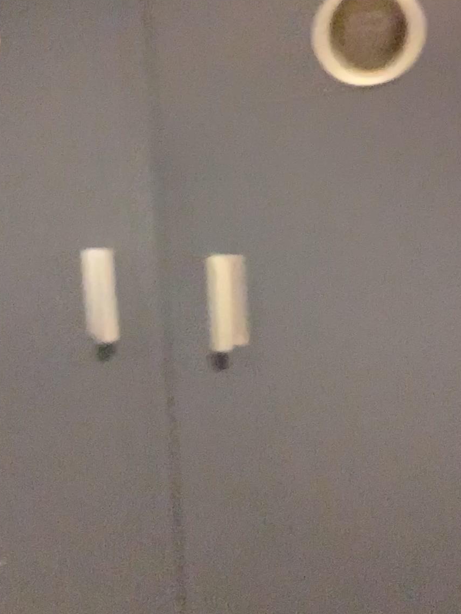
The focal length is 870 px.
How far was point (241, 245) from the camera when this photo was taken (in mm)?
1828

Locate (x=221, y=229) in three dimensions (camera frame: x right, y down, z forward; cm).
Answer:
(-2, -16, 183)

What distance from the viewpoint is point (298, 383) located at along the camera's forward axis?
1898 mm

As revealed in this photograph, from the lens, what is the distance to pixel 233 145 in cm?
176

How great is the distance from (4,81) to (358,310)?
2.95 feet

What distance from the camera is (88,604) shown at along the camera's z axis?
88.6 inches

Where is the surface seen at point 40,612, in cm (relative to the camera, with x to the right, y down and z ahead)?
(-49, 78, 230)

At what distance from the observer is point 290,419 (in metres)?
1.93

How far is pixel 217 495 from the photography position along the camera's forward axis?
6.72 ft

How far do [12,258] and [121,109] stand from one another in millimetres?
447

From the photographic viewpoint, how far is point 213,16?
1684mm

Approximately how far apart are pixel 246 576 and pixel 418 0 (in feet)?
4.43

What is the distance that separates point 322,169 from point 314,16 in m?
0.30

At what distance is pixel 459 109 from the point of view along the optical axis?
1624 millimetres

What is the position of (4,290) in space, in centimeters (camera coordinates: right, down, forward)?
(-52, -4, 202)

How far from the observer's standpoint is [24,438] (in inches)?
84.3
